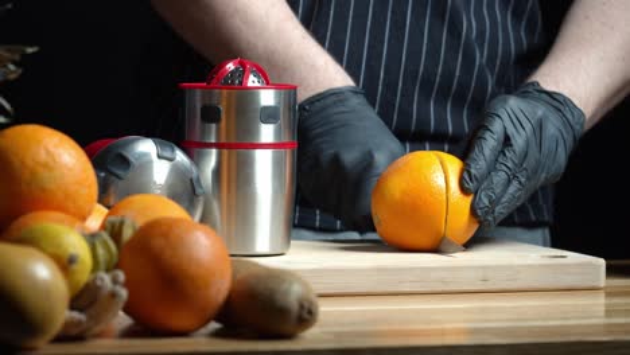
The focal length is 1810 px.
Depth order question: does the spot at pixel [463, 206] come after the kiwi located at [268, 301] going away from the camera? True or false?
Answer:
True
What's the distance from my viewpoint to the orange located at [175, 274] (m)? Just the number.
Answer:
1.12
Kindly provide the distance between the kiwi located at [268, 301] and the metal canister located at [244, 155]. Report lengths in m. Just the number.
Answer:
0.29
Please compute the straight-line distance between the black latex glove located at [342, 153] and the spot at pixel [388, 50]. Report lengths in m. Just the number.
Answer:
0.24
